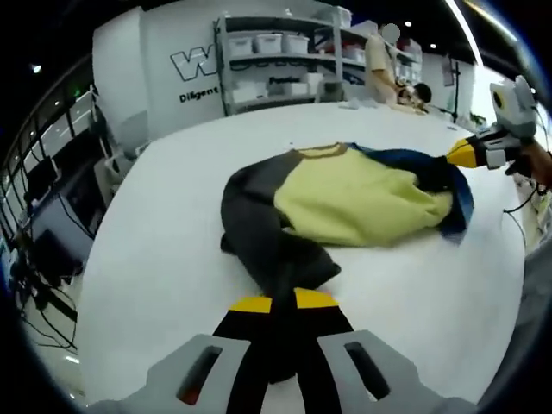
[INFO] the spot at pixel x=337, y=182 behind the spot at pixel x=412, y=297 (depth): 14.7 cm
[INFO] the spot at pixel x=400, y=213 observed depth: 17.3 cm
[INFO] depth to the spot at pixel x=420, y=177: 23.6 cm
